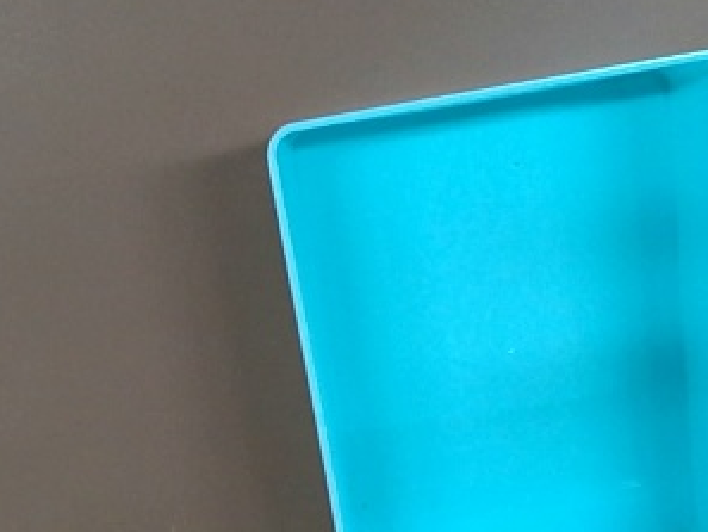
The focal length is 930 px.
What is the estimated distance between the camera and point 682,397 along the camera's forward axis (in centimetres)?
58.2

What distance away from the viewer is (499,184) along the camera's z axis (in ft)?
1.812

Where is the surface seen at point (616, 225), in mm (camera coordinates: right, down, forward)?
(155, -23, 560)

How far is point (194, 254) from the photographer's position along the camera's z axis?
548mm

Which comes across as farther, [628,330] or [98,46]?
[628,330]

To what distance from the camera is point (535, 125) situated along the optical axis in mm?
546

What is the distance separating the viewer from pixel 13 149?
52.9 cm

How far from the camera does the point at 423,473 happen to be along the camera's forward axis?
0.585 metres

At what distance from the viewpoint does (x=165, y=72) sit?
0.526m

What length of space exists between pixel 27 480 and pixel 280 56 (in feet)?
1.007

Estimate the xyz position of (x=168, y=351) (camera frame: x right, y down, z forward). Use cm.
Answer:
(-11.4, 5.3, 55.9)

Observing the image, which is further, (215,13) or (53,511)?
(53,511)

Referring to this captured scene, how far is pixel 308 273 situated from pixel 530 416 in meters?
0.166

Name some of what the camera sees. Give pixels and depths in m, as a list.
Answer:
- open cyan plastic bin (547, 370): 0.576 m

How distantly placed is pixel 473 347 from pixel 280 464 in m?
0.142

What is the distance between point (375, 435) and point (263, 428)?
0.071 metres

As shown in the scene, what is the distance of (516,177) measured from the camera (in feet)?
1.810
